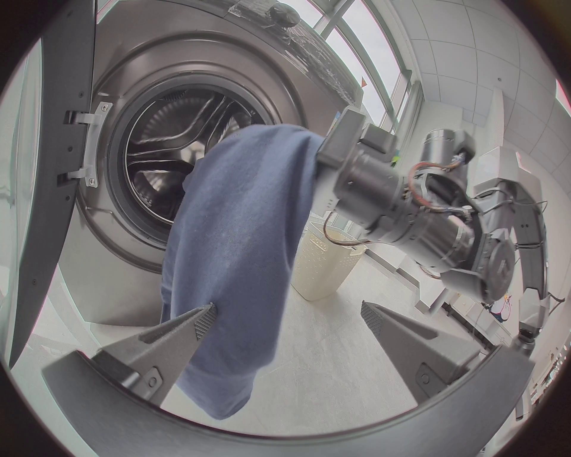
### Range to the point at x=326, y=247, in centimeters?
67.4 centimeters

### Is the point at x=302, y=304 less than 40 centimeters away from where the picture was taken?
No

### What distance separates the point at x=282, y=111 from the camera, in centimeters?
25.3 centimeters

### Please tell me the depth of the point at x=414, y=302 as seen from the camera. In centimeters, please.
127.0 centimeters

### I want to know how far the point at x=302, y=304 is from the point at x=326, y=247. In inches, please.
12.3 inches

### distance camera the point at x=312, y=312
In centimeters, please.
69.0 centimeters

